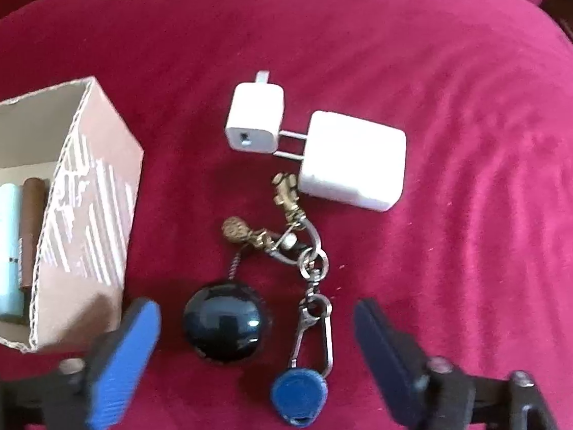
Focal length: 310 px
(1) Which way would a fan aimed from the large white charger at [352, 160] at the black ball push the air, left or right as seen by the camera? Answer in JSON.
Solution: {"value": "left"}
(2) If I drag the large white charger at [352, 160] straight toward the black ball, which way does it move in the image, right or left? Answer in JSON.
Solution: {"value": "left"}
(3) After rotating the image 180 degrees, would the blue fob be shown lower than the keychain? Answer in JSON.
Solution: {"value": "no"}
